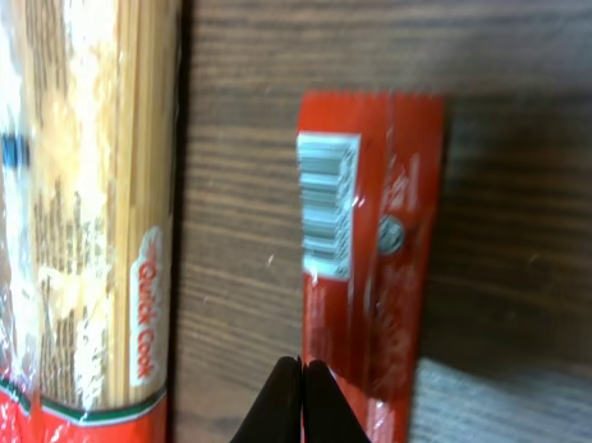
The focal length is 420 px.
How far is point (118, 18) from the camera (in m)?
0.10
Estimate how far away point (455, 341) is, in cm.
9.7
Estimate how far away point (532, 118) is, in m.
0.08
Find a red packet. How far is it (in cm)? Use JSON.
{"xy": [370, 134], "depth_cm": 8.7}
